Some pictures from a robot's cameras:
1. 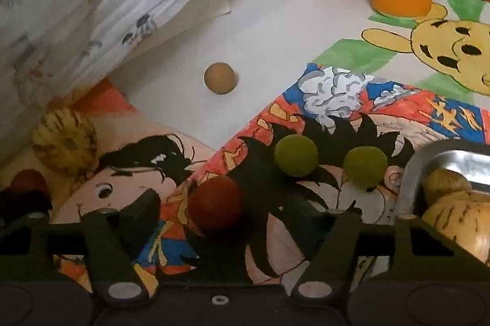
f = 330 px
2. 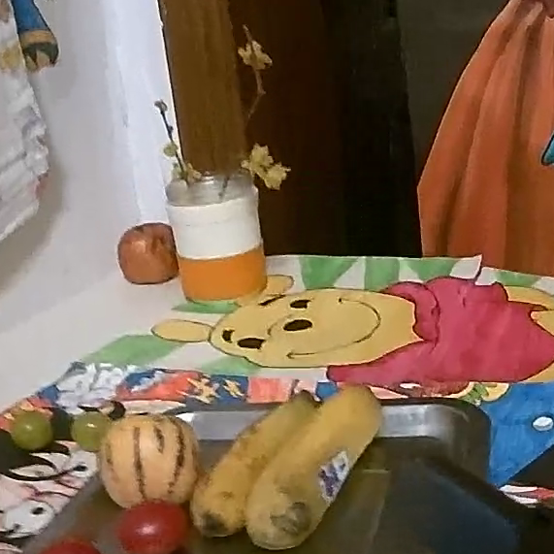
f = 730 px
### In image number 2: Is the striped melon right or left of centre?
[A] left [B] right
[A]

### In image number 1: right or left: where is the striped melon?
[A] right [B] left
[A]

